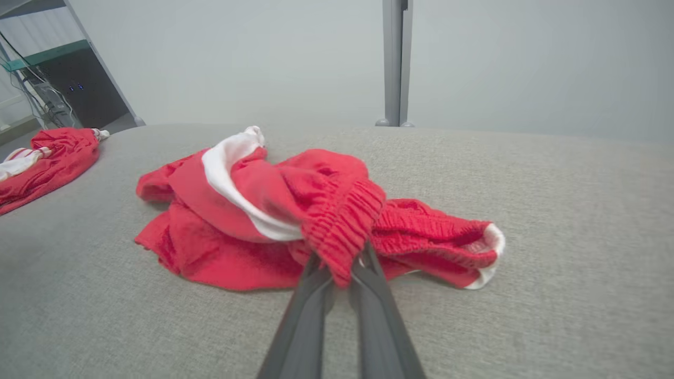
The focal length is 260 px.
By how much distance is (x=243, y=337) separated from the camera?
157 millimetres

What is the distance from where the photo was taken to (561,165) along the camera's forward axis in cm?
24.6

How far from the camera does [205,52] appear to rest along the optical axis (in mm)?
728

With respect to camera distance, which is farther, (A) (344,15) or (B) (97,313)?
(A) (344,15)

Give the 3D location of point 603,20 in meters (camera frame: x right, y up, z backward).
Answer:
(0.448, 0.319, -0.398)

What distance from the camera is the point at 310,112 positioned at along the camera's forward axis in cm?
74.1

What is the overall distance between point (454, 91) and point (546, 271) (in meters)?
0.517

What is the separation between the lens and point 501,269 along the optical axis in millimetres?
165

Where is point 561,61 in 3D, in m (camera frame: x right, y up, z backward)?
(0.418, 0.277, -0.458)

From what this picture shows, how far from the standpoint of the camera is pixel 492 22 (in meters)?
0.461

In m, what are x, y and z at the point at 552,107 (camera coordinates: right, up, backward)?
(0.441, 0.212, -0.510)

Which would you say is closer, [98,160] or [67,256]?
[67,256]

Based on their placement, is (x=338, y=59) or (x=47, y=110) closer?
(x=338, y=59)

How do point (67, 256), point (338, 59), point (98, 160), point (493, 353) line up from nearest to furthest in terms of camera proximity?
point (493, 353) → point (67, 256) → point (98, 160) → point (338, 59)

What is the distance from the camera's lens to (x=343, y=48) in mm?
599

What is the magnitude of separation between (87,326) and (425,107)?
664mm

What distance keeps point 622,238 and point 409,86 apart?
0.519m

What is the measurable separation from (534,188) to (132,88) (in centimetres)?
122.2

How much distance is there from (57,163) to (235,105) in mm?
532

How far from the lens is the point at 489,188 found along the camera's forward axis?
0.226 meters

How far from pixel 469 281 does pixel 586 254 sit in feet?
0.288

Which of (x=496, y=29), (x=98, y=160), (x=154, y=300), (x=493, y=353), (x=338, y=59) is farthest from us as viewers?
(x=338, y=59)

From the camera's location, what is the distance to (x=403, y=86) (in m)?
0.597
